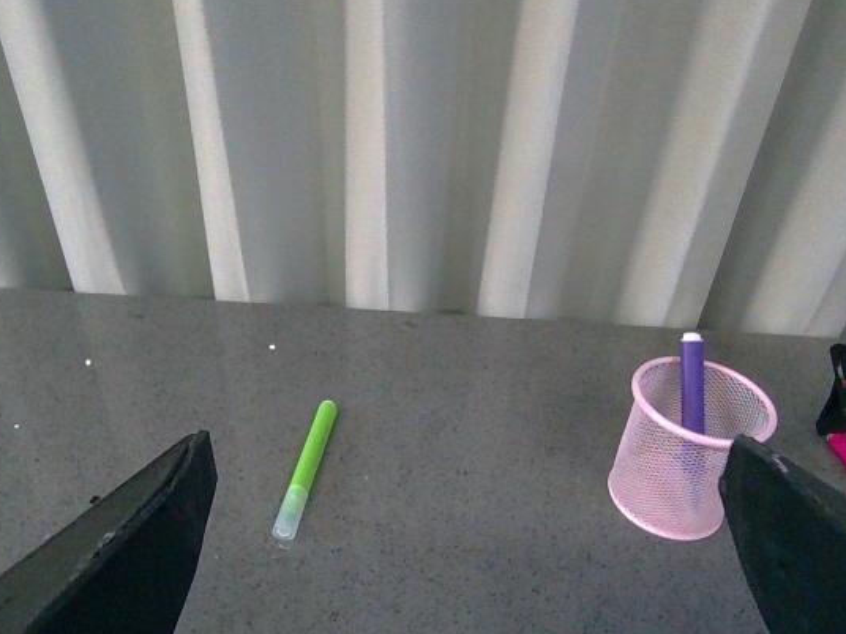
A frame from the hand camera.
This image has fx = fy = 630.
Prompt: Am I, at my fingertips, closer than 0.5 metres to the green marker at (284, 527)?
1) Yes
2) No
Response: 1

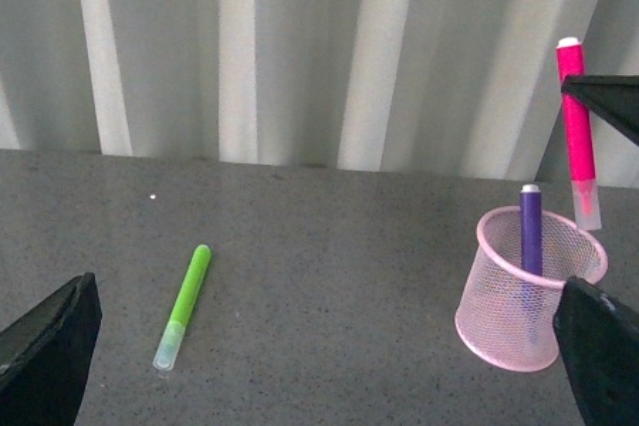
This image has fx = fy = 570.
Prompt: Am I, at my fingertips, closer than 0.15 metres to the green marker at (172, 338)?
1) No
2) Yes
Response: 1

